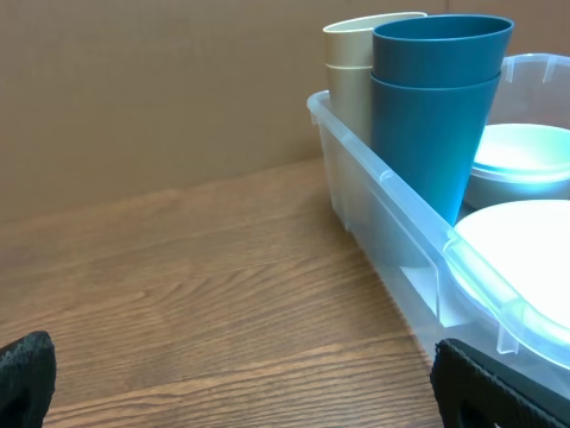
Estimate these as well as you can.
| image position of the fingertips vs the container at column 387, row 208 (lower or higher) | lower |
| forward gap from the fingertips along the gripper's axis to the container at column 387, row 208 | 153 mm |
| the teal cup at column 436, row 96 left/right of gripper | right |
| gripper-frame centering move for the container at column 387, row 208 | 91 mm right and 33 mm down |
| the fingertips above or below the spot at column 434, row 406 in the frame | above |
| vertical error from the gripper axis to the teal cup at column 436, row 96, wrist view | 31 mm up |
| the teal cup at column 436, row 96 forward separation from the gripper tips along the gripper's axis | 193 mm |
